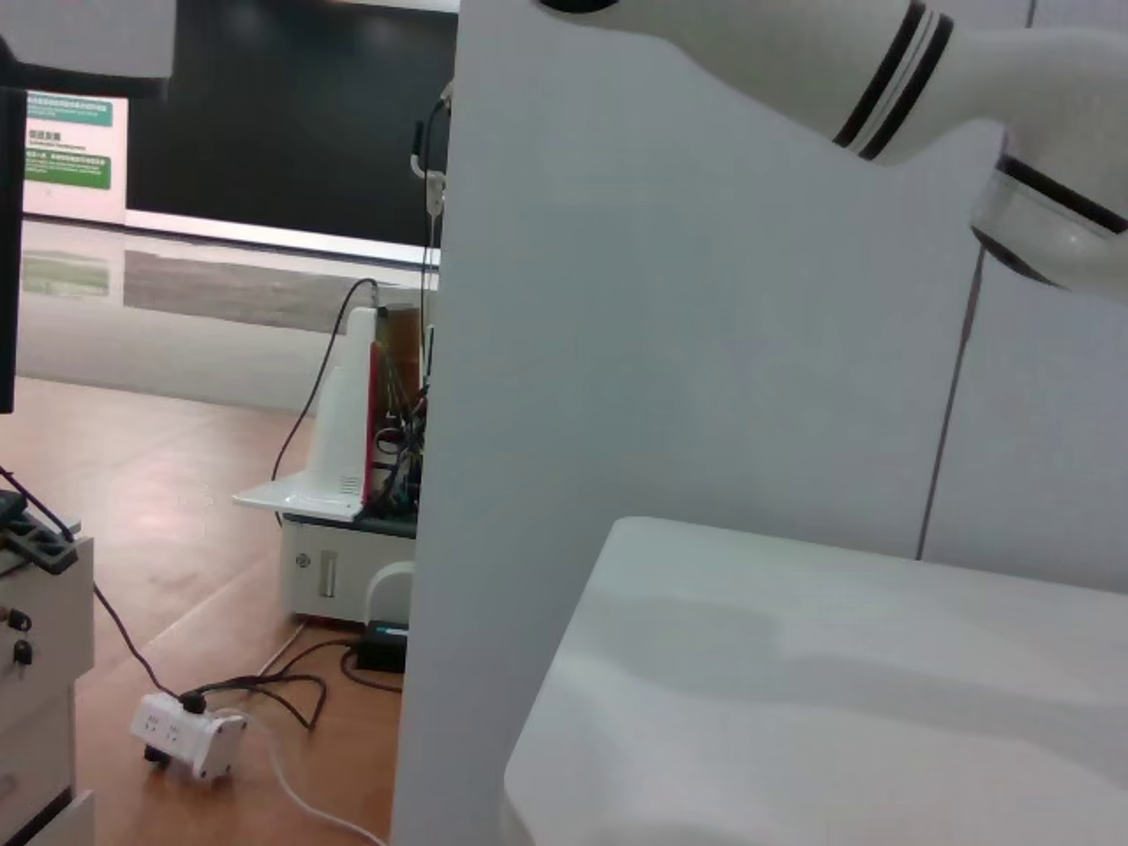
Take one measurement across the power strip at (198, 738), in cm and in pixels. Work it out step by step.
Actual size ≈ 15.9 cm
Edges: (134, 717), (238, 752)
Apparent size = √((238 − 134)² + (752 − 717)²) = 110 px
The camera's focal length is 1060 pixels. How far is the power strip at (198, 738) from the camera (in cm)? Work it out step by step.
Distance from the camera = focal length × actual size ÷ apparent size = 1060 × 15.9 ÷ 110 = 153.2 cm
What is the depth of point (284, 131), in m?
4.740
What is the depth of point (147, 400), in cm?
348.4
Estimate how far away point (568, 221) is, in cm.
75.4
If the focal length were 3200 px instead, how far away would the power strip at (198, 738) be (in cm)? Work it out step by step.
Distance from the camera = focal length × actual size ÷ apparent size = 3200 × 15.9 ÷ 110 = 462.5 cm
